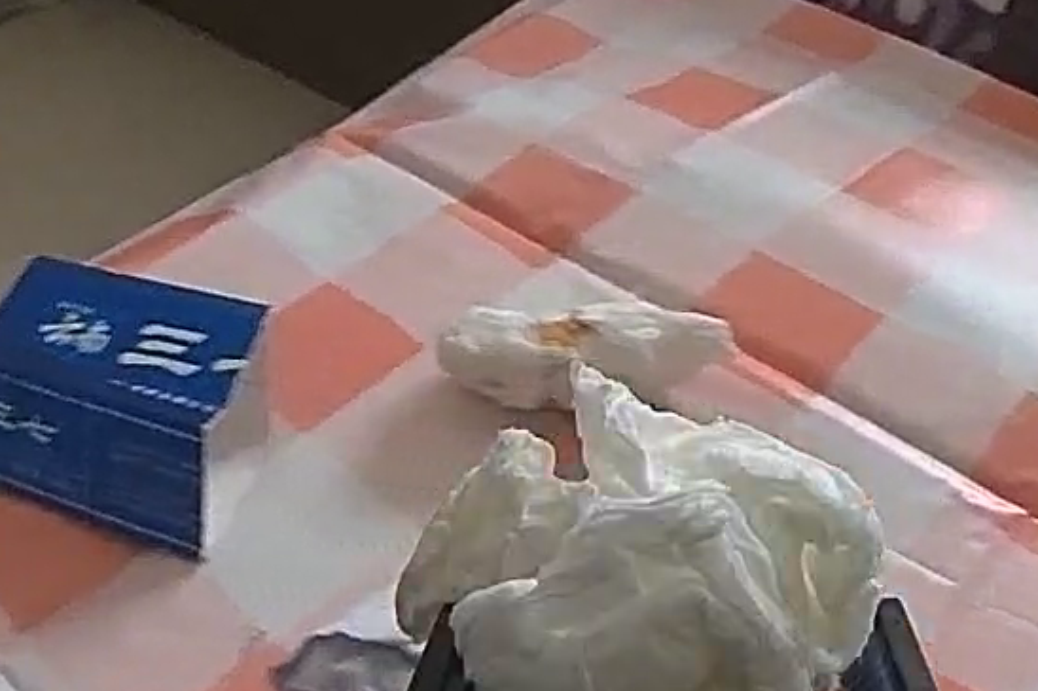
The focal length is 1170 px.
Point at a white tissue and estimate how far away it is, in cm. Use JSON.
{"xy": [521, 360], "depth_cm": 35.7}
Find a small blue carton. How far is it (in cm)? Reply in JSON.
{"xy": [89, 387], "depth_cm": 32.0}
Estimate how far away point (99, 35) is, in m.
1.158
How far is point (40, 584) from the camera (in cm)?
30.7
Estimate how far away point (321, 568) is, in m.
0.322
